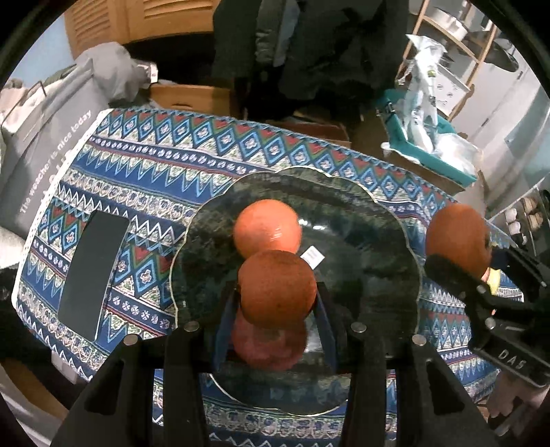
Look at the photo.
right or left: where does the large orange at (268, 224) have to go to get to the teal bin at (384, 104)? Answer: right
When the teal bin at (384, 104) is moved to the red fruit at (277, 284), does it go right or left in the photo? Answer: left
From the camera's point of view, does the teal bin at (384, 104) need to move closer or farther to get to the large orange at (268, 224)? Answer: closer
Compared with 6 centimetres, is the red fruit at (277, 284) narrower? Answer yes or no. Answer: yes
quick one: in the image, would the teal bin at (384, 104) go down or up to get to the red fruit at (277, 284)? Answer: down
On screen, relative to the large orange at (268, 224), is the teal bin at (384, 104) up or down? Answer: up
